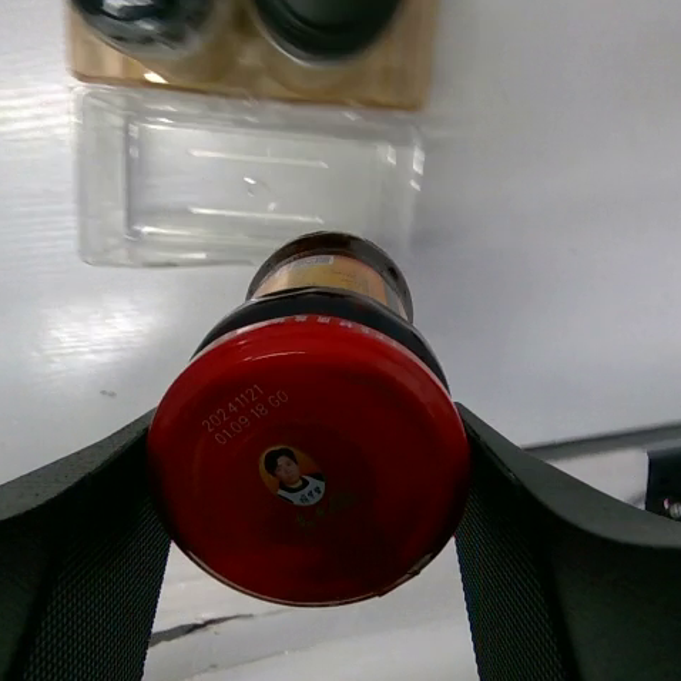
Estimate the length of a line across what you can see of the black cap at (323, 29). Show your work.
Physical span ≈ 4.3 cm
Opposite edges: (267, 29), (383, 29)
Span in the image = 383 - 267 = 116 px
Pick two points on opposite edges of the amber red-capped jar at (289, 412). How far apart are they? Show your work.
Physical span ≈ 6.5 cm
Opposite edges: (245, 303), (364, 598)
Span in the image = √((364 - 245)² + (598 - 303)²) = 318 px
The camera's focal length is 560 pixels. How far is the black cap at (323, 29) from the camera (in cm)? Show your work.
Depth = focal length × physical span / span in the image = 560 × 4.3 / 116 = 20.8 cm
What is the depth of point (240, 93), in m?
0.27
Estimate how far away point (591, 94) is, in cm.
32.1
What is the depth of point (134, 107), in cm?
30.1
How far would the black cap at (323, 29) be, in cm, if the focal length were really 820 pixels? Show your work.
Depth = focal length × physical span / span in the image = 820 × 4.3 / 116 = 30.4 cm
